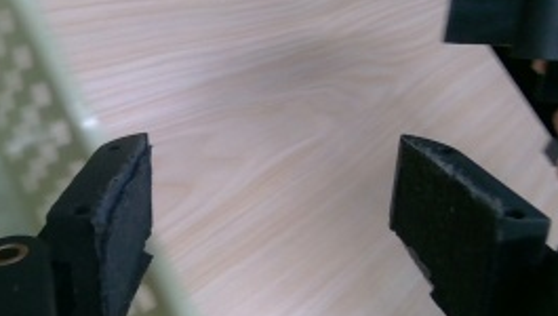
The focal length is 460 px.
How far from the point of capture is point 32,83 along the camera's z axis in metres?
0.148

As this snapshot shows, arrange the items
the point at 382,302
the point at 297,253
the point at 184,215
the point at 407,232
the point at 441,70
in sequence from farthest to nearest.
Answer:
the point at 441,70, the point at 382,302, the point at 297,253, the point at 184,215, the point at 407,232

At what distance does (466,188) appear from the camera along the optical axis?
3.13 inches

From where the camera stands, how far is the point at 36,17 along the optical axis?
0.462 ft

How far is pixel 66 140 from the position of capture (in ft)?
0.473

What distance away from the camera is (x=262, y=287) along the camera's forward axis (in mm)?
251

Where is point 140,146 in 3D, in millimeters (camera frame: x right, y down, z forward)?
(-29, -2, 92)

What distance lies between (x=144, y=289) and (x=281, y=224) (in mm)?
137

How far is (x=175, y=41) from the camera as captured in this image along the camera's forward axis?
279 millimetres

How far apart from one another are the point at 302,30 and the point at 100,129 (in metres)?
0.191

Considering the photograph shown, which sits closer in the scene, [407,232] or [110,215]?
[110,215]

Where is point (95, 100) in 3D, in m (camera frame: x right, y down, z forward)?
(-0.097, -0.031, 0.232)

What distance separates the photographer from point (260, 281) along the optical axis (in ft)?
0.827

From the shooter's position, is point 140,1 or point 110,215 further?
point 140,1

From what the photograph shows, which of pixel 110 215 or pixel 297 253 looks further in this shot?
pixel 297 253

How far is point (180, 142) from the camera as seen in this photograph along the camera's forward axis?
25.4 cm

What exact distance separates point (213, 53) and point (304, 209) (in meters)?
0.116

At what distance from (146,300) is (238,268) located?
4.09 inches

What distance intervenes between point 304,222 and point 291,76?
0.351 ft

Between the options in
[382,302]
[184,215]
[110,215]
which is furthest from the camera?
[382,302]

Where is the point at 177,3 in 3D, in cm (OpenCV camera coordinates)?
(-6.7, -10.2, 29.2)

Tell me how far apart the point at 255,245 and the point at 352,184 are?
0.319ft

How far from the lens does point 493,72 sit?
535mm
